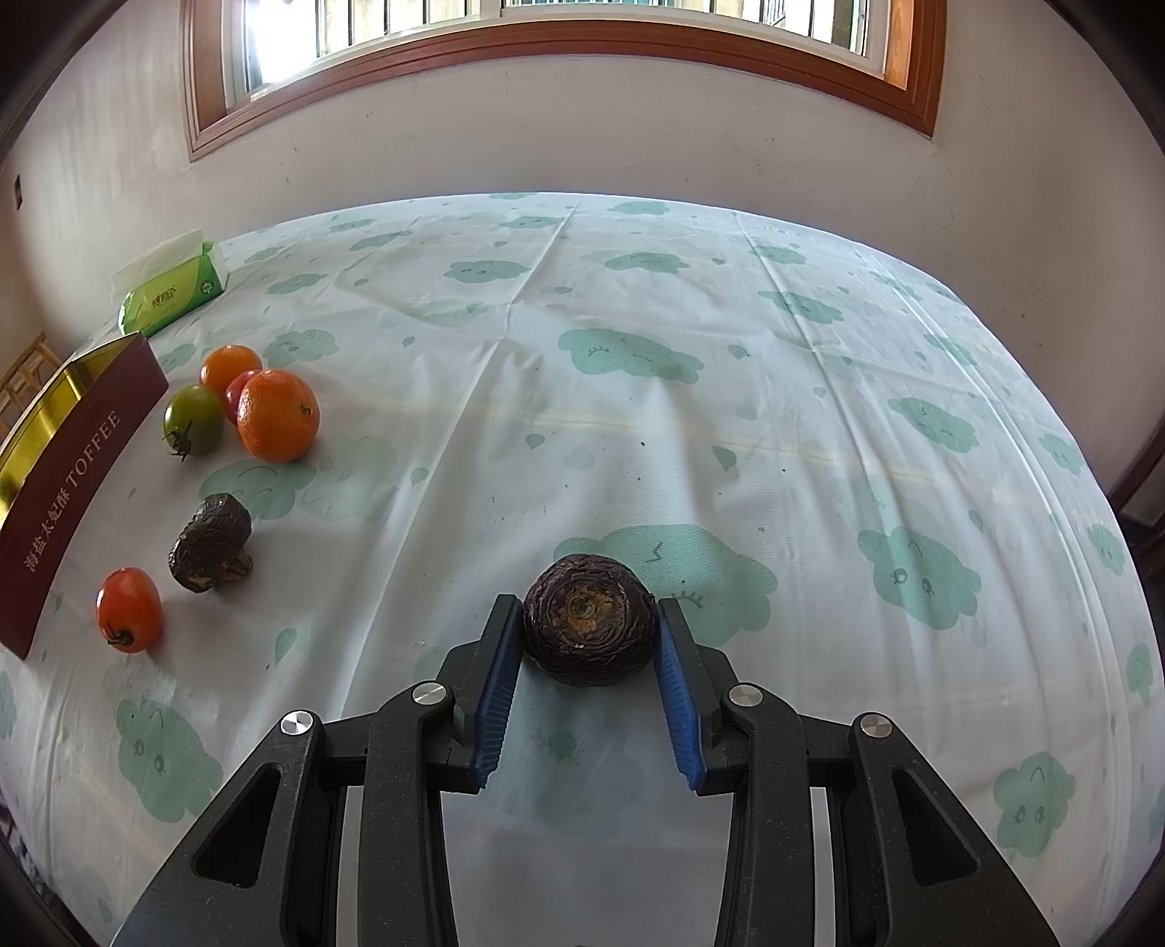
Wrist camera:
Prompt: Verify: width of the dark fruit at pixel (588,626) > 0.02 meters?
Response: yep

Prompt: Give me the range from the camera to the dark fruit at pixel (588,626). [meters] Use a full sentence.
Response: The depth of the dark fruit at pixel (588,626) is 0.106 meters.

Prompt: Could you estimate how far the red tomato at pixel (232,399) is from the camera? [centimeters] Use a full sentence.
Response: Relative to the camera, the red tomato at pixel (232,399) sits at a depth of 16.3 centimeters.

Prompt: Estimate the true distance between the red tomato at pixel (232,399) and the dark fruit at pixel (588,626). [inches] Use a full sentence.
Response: Measured point to point, the red tomato at pixel (232,399) and the dark fruit at pixel (588,626) are 7.7 inches apart.

